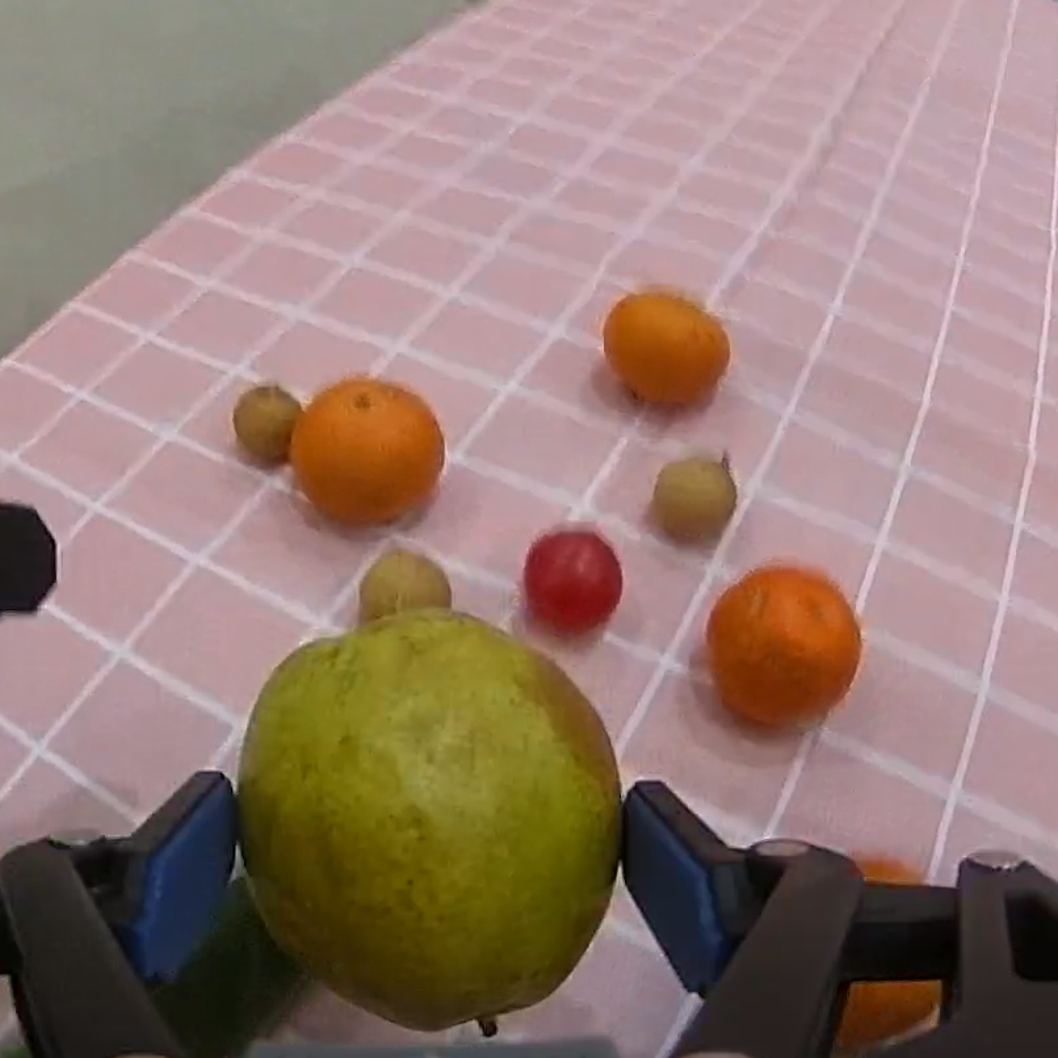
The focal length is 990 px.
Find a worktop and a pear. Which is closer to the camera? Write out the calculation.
Worktop: at (1038, 232), depth ≈ 41.9 cm
Pear: at (431, 817), depth ≈ 11.8 cm
Compare the depths: 11.8 < 41.9
Closer to the camera: pear
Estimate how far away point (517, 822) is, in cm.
11.9
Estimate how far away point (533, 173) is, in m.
0.440
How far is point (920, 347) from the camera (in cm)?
36.1
